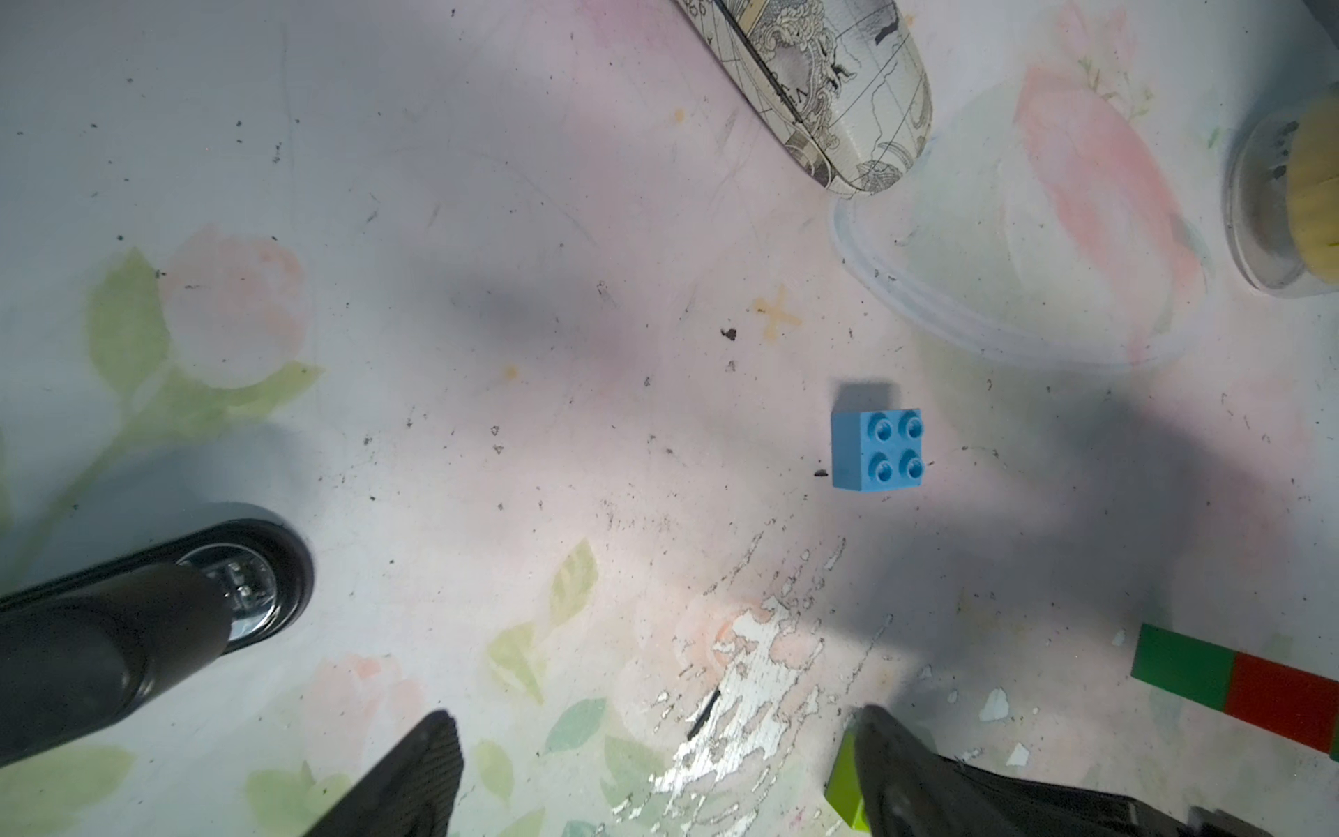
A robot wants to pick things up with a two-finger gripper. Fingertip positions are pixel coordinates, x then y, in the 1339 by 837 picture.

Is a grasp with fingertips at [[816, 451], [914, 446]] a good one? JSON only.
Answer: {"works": true}

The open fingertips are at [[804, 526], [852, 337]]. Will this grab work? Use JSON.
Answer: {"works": false, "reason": "slips"}

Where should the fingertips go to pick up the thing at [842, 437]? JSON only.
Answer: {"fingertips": [[845, 541], [890, 357]]}

